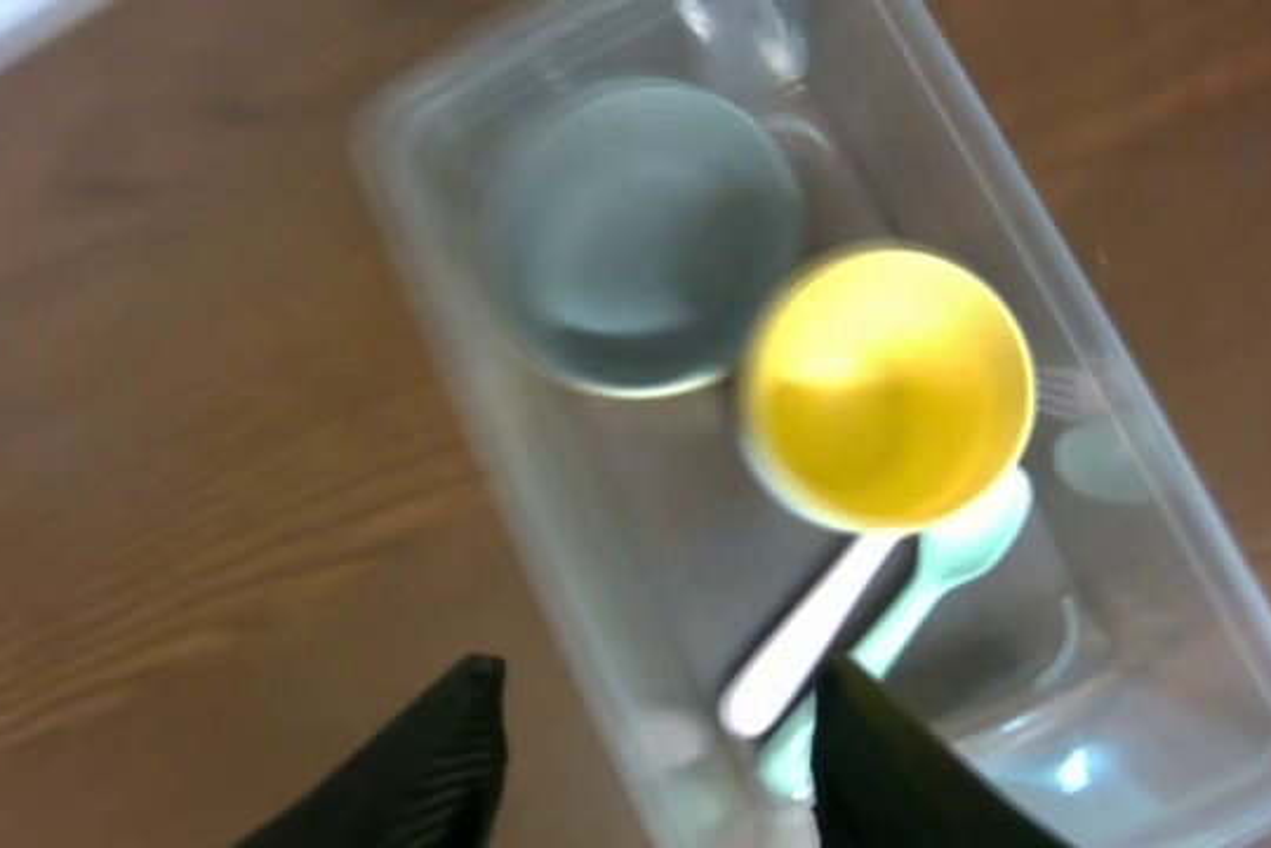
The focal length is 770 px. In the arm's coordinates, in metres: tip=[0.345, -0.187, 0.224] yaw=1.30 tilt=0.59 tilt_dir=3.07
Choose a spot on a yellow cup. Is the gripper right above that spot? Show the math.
Yellow cup: at (888, 387)
Spot straight below the gripper: (714, 568)
Gap right in the picture ≈ 0.061 m
Gap up in the picture ≈ 0.066 m
Picture right, in the arm's axes = (cos(yaw), sin(yaw)) = (cos(1.30), sin(1.30)) = (0.267, 0.964)
Picture up, in the arm's axes = (-sin(yaw), cos(yaw)) = (-0.964, 0.267)
Move = gap right · picture right + gap up · picture up = 0.061 · (0.267, 0.964) + 0.066 · (-0.964, 0.267) = (-0.047, 0.076) m
Target = tip + move = (0.345, -0.187) + (-0.047, 0.076) = (0.298, -0.111) m
Length of the move = √((-0.047)² + 0.076²) = 0.089 m
Lined up (within 0.02 m)? 0.089 ≥ 0.02, so no
